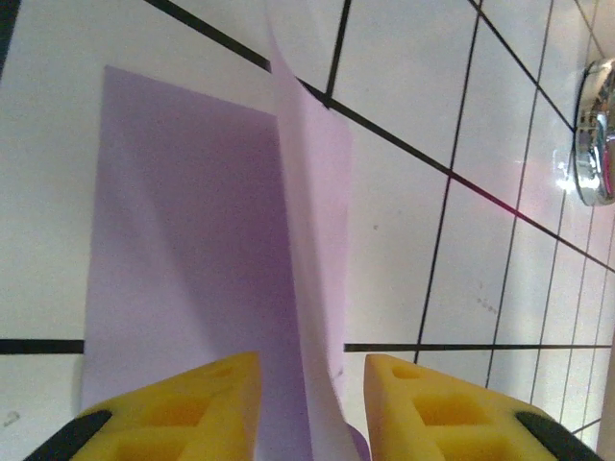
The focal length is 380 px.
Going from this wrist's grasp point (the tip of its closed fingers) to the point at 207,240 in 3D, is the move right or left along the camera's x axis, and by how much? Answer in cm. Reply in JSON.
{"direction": "left", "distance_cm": 3.4}

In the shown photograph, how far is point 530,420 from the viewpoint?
0.202 ft

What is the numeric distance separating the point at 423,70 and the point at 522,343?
0.241 m

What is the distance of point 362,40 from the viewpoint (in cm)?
16.3

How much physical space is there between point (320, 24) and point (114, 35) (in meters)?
0.078

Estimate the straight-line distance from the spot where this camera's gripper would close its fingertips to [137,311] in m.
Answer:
0.056

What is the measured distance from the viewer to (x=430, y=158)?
0.204m

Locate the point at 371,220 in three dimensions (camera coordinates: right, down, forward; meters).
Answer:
(0.030, -0.006, 0.176)

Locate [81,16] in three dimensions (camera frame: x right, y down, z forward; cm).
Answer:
(-5.8, -5.6, 9.7)

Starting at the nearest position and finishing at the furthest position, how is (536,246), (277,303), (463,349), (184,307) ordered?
(184,307), (277,303), (463,349), (536,246)

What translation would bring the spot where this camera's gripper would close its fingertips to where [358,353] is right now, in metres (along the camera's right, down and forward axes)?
(0.024, 0.023, 0.085)

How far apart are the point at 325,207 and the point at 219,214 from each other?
4.8 centimetres

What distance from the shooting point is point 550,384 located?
0.367 m

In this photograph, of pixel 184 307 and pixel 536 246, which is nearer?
pixel 184 307

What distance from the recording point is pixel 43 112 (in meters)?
0.094

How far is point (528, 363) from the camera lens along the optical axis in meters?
0.326

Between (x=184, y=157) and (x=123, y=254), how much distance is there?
3.4 centimetres

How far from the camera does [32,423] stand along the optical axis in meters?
0.098

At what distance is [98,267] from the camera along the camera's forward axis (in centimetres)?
10.5

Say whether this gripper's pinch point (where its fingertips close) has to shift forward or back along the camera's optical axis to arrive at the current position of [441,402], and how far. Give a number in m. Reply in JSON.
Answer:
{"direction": "back", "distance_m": 0.023}

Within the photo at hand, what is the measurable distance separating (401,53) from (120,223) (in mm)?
148

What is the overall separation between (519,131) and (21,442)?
315 mm

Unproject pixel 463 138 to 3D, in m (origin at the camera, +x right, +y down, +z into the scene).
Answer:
(0.093, -0.056, 0.224)

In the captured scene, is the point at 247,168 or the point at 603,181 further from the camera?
the point at 603,181

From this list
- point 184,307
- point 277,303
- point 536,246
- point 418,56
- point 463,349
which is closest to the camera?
point 184,307

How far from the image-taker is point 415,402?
68 millimetres
